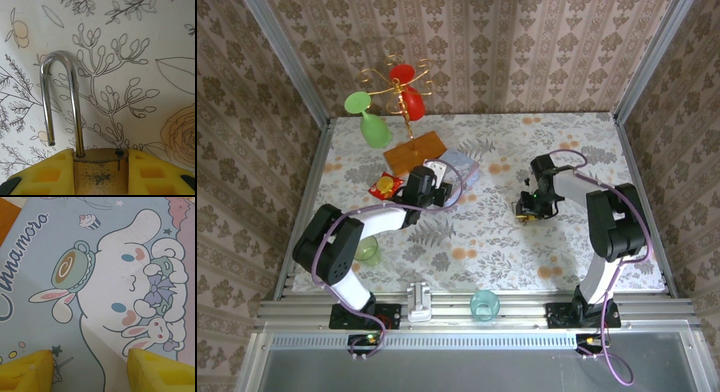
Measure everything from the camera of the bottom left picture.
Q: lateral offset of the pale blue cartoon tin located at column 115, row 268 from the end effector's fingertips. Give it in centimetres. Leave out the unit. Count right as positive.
1.6
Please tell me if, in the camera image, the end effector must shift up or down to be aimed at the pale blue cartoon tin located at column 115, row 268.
up
